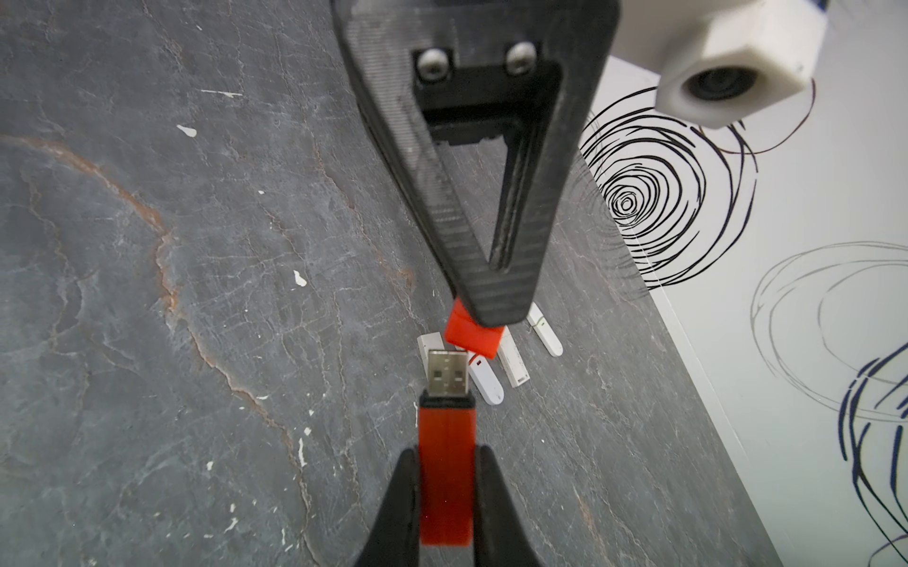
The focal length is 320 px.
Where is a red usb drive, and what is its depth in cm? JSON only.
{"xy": [446, 400], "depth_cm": 9.2}
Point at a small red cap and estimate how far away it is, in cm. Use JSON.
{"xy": [468, 335], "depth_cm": 9.6}
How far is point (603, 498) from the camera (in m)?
0.284
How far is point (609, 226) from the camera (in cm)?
52.3
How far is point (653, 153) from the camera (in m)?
0.535
